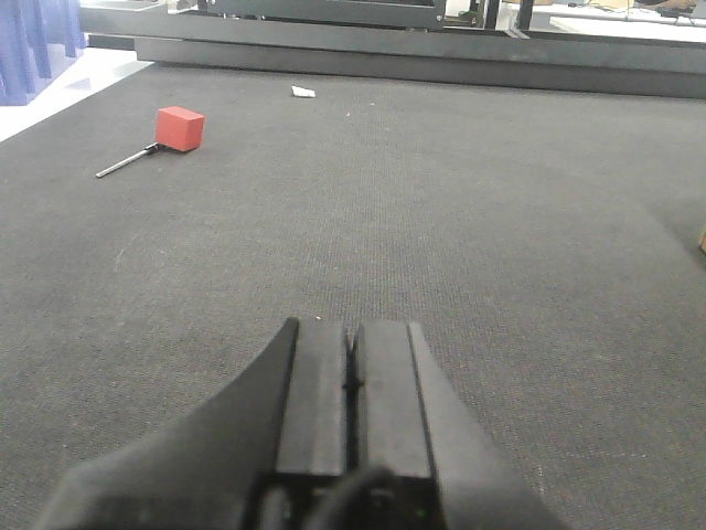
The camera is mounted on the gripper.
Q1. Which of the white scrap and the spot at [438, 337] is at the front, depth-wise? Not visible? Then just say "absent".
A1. The spot at [438, 337]

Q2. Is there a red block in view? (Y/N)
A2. Y

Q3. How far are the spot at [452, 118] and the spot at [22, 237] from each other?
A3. 554 mm

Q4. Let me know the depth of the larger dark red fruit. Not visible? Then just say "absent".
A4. absent

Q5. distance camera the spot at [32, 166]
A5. 528 mm

